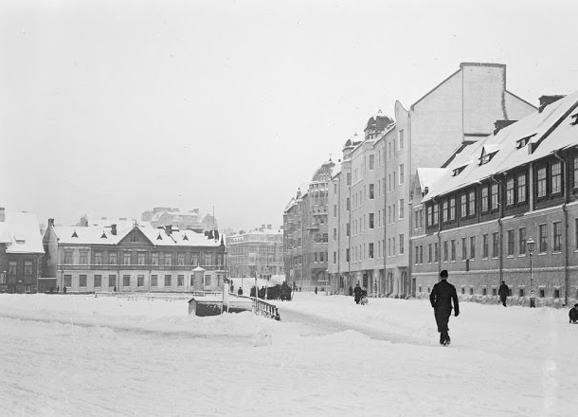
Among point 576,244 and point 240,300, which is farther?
point 240,300

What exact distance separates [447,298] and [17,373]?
10.1 meters

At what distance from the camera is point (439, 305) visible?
730 inches

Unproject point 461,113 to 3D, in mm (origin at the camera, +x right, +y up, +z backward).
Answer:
(13996, 7707, -61827)

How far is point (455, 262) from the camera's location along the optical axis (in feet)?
171

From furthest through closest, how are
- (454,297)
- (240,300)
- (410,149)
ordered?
1. (410,149)
2. (240,300)
3. (454,297)

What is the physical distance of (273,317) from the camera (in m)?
32.6

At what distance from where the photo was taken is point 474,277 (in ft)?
159

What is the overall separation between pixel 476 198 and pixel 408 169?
570 inches

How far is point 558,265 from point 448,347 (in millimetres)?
20857

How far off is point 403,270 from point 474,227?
17510mm

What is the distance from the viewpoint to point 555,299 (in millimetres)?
35860

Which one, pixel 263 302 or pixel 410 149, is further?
pixel 410 149

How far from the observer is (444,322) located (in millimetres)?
18448

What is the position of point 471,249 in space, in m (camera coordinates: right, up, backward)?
(11.78, -2.66, -49.33)

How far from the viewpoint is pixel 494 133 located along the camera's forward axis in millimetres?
55044

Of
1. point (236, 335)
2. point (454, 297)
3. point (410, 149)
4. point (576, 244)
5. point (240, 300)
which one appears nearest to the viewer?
point (454, 297)

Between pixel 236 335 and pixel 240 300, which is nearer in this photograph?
pixel 236 335

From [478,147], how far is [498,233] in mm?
12273

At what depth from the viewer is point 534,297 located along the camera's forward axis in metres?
38.1

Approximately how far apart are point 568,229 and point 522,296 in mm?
6213

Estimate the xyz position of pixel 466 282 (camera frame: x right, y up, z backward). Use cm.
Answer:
(1155, -483, -4964)

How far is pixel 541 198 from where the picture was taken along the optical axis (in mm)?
38890
